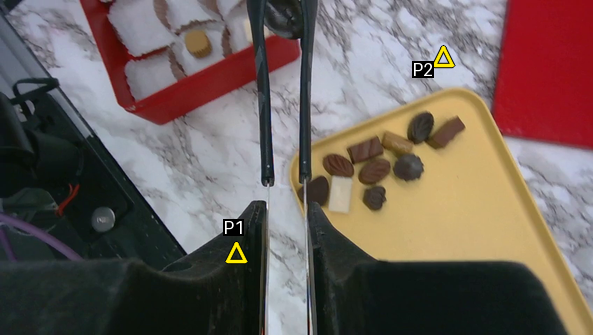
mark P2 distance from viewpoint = 338 mm
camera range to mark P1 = 83 mm
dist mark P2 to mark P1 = 345 mm
